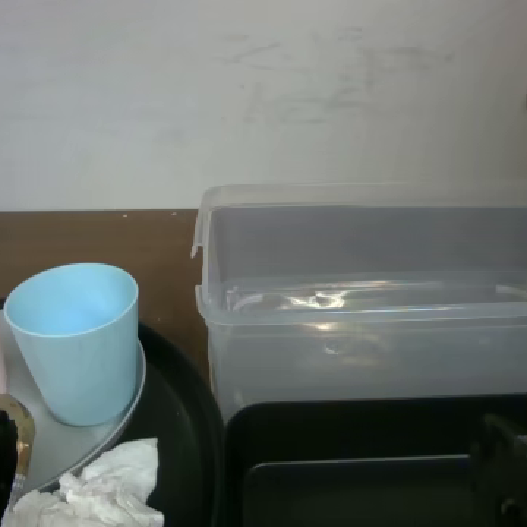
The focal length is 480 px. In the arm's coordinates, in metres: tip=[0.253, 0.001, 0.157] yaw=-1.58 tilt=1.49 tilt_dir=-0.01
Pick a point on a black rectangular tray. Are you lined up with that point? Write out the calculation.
Black rectangular tray: pixel (343, 463)
Going straight down, the gripper lands: below the image
Offset right in the image ≈ 0.058 m
Offset up in the image ≈ 0.126 m
Image right, in the arm's axes = (cos(yaw), sin(yaw)) = (cos(-1.58), sin(-1.58)) = (-0.009, -1.000)
Image up, in the arm's axes = (-sin(yaw), cos(yaw)) = (1.000, -0.009)
Move = offset right × image right + offset up × image up = 0.058 × (-0.009, -1.000) + 0.126 × (1.000, -0.009) = (0.125, -0.059) m
Target = tip + move = (0.253, 0.001) + (0.125, -0.059) = (0.378, -0.058) m
Distance to move = √(0.125² + (-0.059)²) = 0.138 m
Lined up (within 0.02 m)? 0.138 ≥ 0.02, so no
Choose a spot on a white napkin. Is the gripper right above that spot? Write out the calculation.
White napkin: pixel (100, 498)
Going straight down, the gripper lands: below the image
Offset right in the image ≈ -0.072 m
Offset up in the image ≈ 0.079 m
Image right, in the arm's axes = (cos(yaw), sin(yaw)) = (cos(-1.58), sin(-1.58)) = (-0.009, -1.000)
Image up, in the arm's axes = (-sin(yaw), cos(yaw)) = (1.000, -0.009)
Move = offset right × image right + offset up × image up = -0.072 × (-0.009, -1.000) + 0.079 × (1.000, -0.009) = (0.080, 0.071) m
Target = tip + move = (0.253, 0.001) + (0.080, 0.071) = (0.333, 0.072) m
Distance to move = √(0.080² + 0.071²) = 0.107 m
Lined up (within 0.02 m)? 0.107 ≥ 0.02, so no
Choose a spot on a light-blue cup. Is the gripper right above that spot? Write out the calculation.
Light-blue cup: pixel (70, 308)
Going straight down, the gripper lands: below the image
Offset right in the image ≈ -0.118 m
Offset up in the image ≈ 0.197 m
Image right, in the arm's axes = (cos(yaw), sin(yaw)) = (cos(-1.58), sin(-1.58)) = (-0.009, -1.000)
Image up, in the arm's axes = (-sin(yaw), cos(yaw)) = (1.000, -0.009)
Move = offset right × image right + offset up × image up = -0.118 × (-0.009, -1.000) + 0.197 × (1.000, -0.009) = (0.198, 0.116) m
Target = tip + move = (0.253, 0.001) + (0.198, 0.116) = (0.451, 0.117) m
Distance to move = √(0.198² + 0.116²) = 0.229 m
Lined up (within 0.02 m)? 0.229 ≥ 0.02, so no
